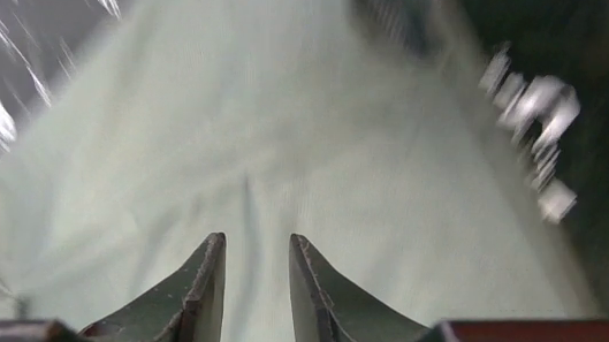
Please estimate how far the fabric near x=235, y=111 lies ahead of the gripper tips along its pointing axis. Report lengths in centimetres. Roughly is fine.
8 cm

distance left right from fingers to the fabric? Report lengths in centimetres. Roughly is fine.
1 cm to the left

